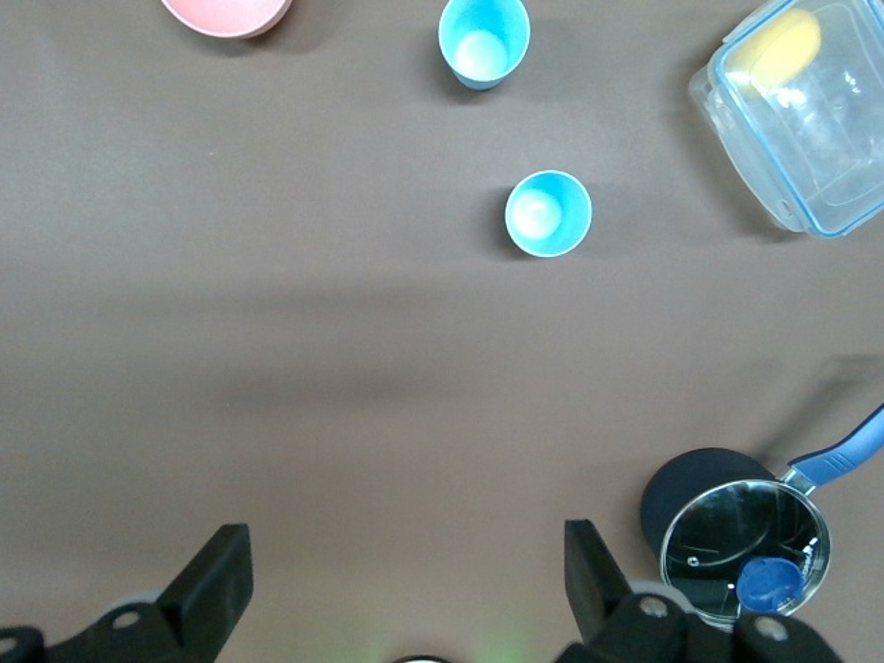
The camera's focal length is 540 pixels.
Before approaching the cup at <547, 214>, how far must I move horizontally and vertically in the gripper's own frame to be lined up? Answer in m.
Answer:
Move the gripper 0.120 m to the right and 0.136 m up.
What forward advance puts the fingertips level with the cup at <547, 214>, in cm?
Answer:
40.3 cm more.
